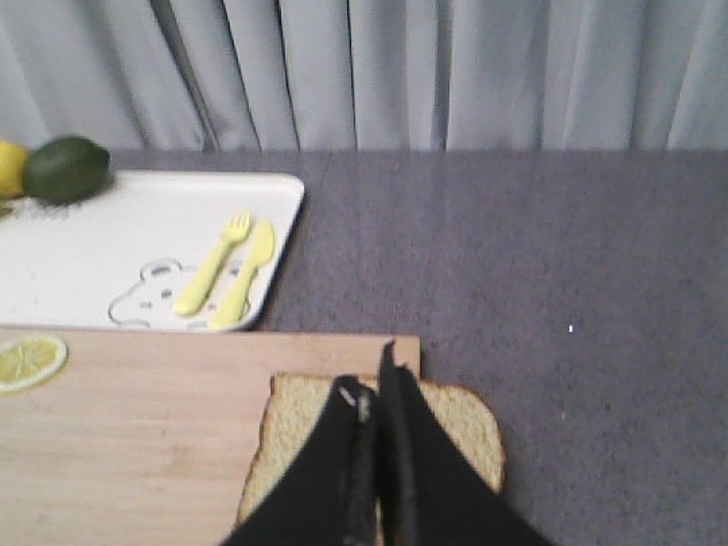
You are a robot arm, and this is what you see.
Please report the distance between the lens and the spot at pixel column 599, row 100. Measure in meters. Tell me briefly. -> The spot at pixel column 599, row 100 appears at a camera distance of 0.722 metres.
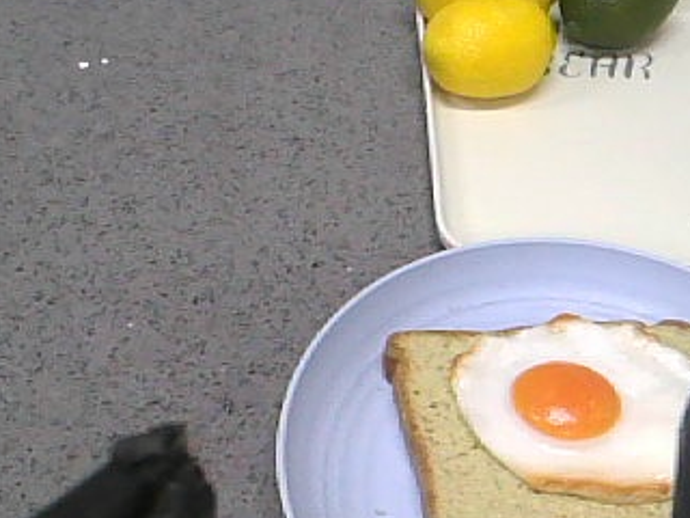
Please report the distance between the lens and the spot at pixel column 688, row 156. Measure in meters. Tell me briefly. -> The spot at pixel column 688, row 156 appears at a camera distance of 0.559 metres.
